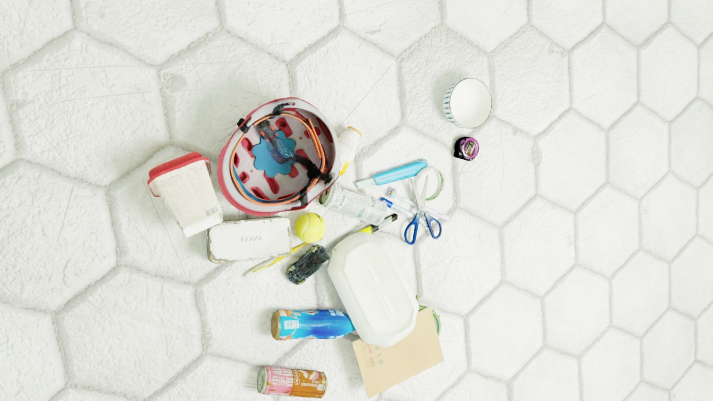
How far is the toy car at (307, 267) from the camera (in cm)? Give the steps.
Edges: (289, 280), (326, 248)
True size across the view ≈ 10.7 cm
Apparent size = √((326 − 289)² + (280 − 248)²) = 49 px
Focal length ≈ 510 px
Depth = focal length × true size ÷ apparent size = 510 × 10.7 ÷ 49 = 111.4 cm
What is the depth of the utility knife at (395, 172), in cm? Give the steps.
Edges: (357, 187), (428, 164)
True size across the view ≈ 17.1 cm
Apparent size = √((428 − 357)² + (187 − 164)²) = 75 px
Depth = focal length × true size ÷ apparent size = 510 × 17.1 ÷ 75 = 116.3 cm
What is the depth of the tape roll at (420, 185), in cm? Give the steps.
Edges: (428, 166), (428, 201)
True size across the view ≈ 8.2 cm
Apparent size = 201 − 166 = 35 px
Depth = focal length × true size ÷ apparent size = 510 × 8.2 ÷ 35 = 119.5 cm
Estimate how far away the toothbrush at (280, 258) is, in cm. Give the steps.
Edges: (246, 274), (310, 243)
True size across the view ≈ 15.3 cm
Apparent size = √((310 − 246)² + (274 − 243)²) = 71 px
Depth = focal length × true size ÷ apparent size = 510 × 15.3 ÷ 71 = 109.9 cm
